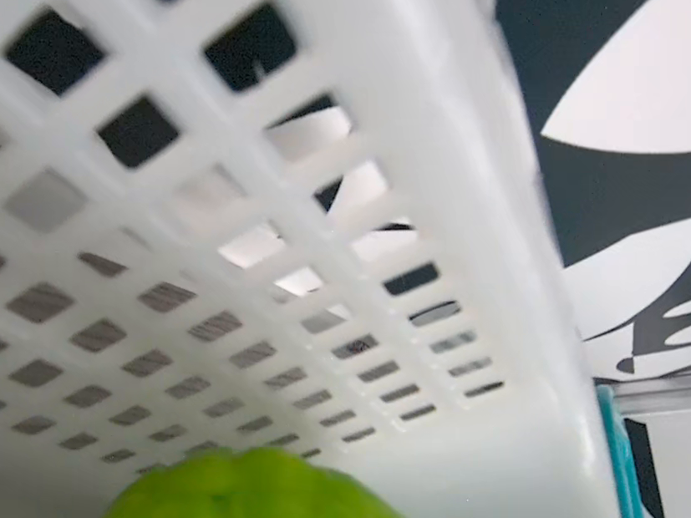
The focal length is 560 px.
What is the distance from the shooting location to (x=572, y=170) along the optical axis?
22.9 cm

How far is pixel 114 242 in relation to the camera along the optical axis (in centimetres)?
7.2

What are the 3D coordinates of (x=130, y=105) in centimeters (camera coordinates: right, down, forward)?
(-2.4, -1.6, 6.1)

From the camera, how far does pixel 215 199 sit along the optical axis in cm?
7.3

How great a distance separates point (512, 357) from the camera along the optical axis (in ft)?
0.384

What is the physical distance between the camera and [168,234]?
0.074m

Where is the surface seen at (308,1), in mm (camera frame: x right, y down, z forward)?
(-4, -23, 57)

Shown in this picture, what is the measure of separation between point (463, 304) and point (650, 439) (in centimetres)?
71.5

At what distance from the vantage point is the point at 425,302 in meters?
0.099

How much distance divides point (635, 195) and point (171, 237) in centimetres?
23.2

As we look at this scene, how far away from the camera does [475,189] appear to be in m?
0.082

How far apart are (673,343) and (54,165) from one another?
57.0cm

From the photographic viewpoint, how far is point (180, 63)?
0.058 meters

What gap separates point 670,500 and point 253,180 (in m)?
0.762

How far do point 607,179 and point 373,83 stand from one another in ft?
0.650

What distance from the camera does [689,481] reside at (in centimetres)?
68.0

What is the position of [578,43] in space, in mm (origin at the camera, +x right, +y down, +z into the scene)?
(59, -52, 170)

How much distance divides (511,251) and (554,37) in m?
0.092
